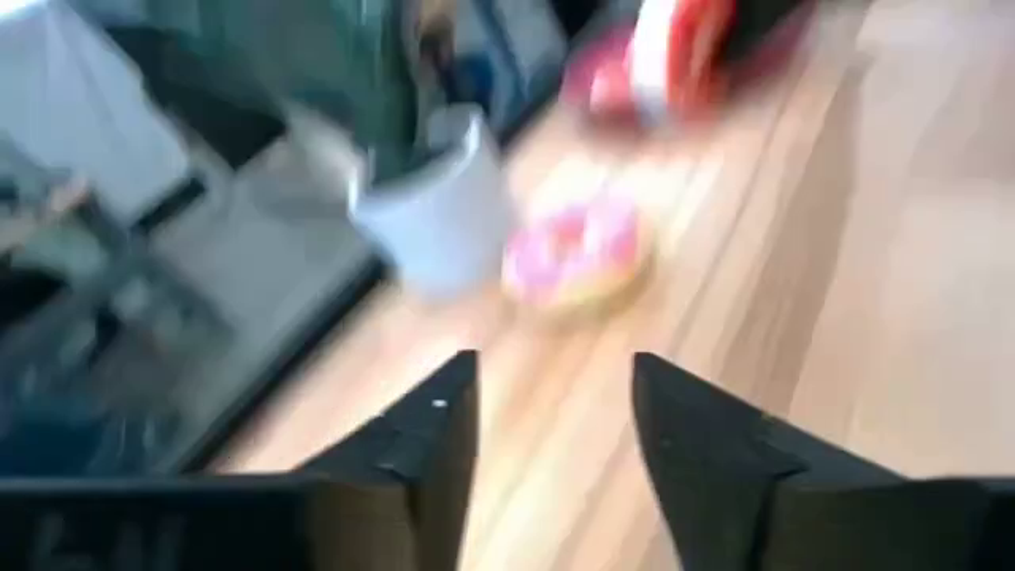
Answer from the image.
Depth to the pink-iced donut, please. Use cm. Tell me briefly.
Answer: The camera sees the pink-iced donut at a depth of 26 cm.
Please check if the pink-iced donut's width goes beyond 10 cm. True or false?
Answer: False
